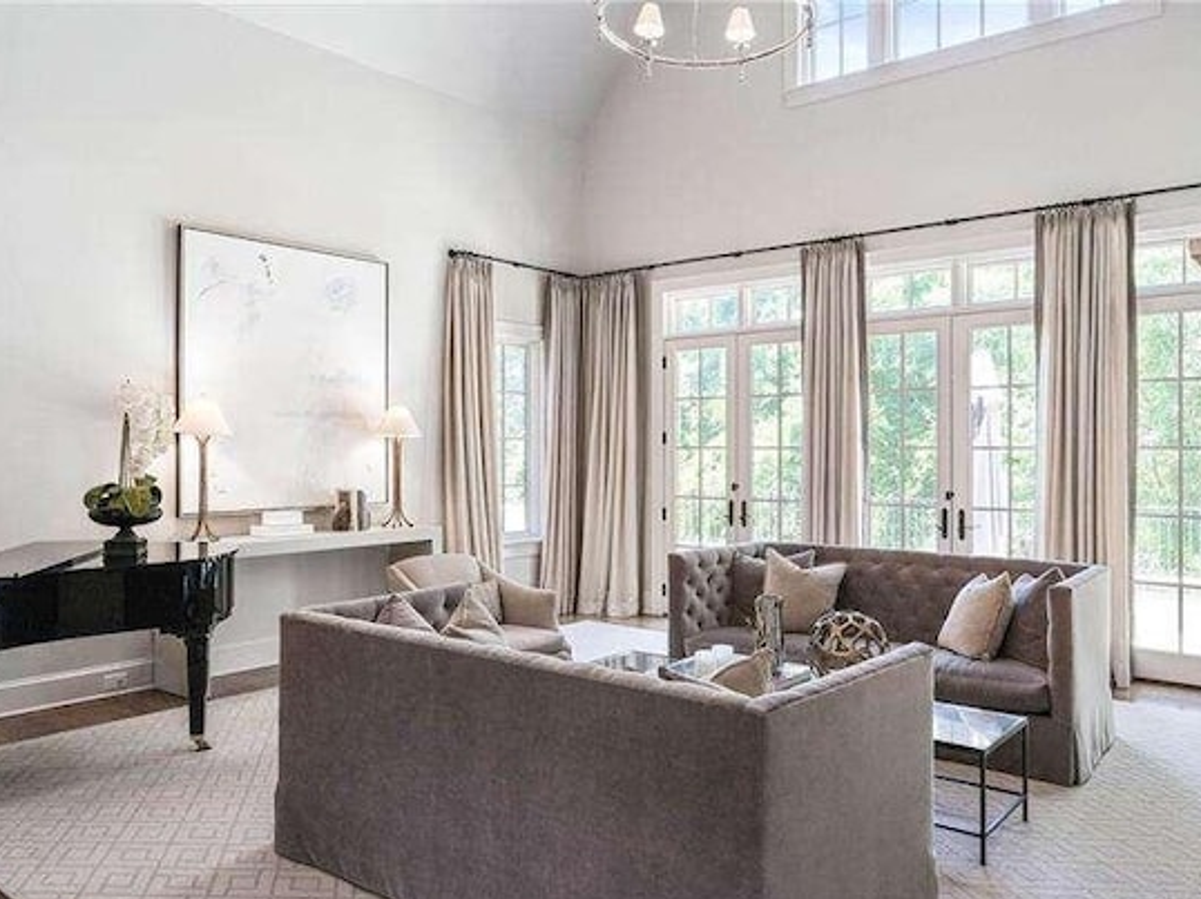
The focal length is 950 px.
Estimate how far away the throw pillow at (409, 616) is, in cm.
328.1
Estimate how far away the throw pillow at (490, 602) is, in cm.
524.2
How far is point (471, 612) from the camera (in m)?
4.078
